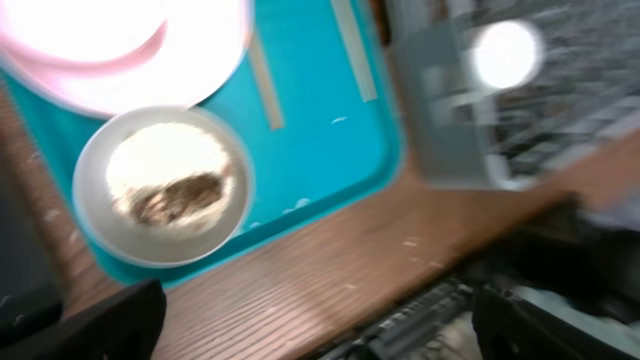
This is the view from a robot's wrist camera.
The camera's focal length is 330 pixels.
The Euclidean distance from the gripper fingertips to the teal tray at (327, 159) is 246 mm.
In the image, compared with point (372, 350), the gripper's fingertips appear higher.
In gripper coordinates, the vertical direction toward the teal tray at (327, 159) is down.
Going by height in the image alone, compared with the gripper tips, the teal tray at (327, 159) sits higher.
